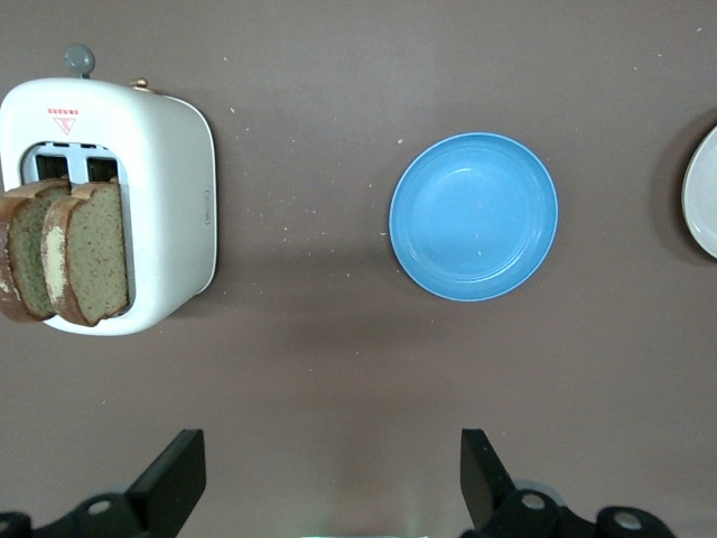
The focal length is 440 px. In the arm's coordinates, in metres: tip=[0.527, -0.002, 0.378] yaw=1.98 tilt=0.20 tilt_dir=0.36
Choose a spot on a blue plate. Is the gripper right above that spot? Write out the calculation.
Blue plate: at (474, 206)
Spot straight below the gripper: (356, 236)
Gap right in the image ≈ 0.143 m
Gap up in the image ≈ 0.033 m
Image right, in the arm's axes = (cos(yaw), sin(yaw)) = (cos(1.98), sin(1.98)) = (-0.398, 0.917)
Image up, in the arm's axes = (-sin(yaw), cos(yaw)) = (-0.917, -0.398)
Move = gap right · image right + gap up · image up = 0.143 · (-0.398, 0.917) + 0.033 · (-0.917, -0.398) = (-0.087, 0.118) m
New position = tip + move = (0.527, -0.002) + (-0.087, 0.118) = (0.440, 0.116) m
Length of the move = √((-0.087)² + 0.118²) = 0.147 m
Lined up (within 0.02 m)? 0.147 ≥ 0.02, so no
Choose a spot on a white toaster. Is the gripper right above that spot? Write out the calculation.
White toaster: at (87, 129)
Spot straight below the gripper: (356, 236)
Gap right in the image ≈ -0.208 m
Gap up in the image ≈ 0.124 m
Image right, in the arm's axes = (cos(yaw), sin(yaw)) = (cos(1.98), sin(1.98)) = (-0.398, 0.917)
Image up, in the arm's axes = (-sin(yaw), cos(yaw)) = (-0.917, -0.398)
Move = gap right · image right + gap up · image up = -0.208 · (-0.398, 0.917) + 0.124 · (-0.917, -0.398) = (-0.031, -0.240) m
New position = tip + move = (0.527, -0.002) + (-0.031, -0.240) = (0.496, -0.242) m
Length of the move = √((-0.031)² + (-0.240)²) = 0.242 m
Lined up (within 0.02 m)? 0.242 ≥ 0.02, so no
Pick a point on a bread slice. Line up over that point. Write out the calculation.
Bread slice: at (24, 204)
Spot straight below the gripper: (356, 236)
Gap right in the image ≈ -0.235 m
Gap up in the image ≈ 0.071 m
Image right, in the arm's axes = (cos(yaw), sin(yaw)) = (cos(1.98), sin(1.98)) = (-0.398, 0.917)
Image up, in the arm's axes = (-sin(yaw), cos(yaw)) = (-0.917, -0.398)
Move = gap right · image right + gap up · image up = -0.235 · (-0.398, 0.917) + 0.071 · (-0.917, -0.398) = (0.028, -0.244) m
New position = tip + move = (0.527, -0.002) + (0.028, -0.244) = (0.555, -0.246) m
Length of the move = √(0.028² + (-0.244)²) = 0.246 m
Lined up already (within 0.02 m)? 0.246 ≥ 0.02, so no
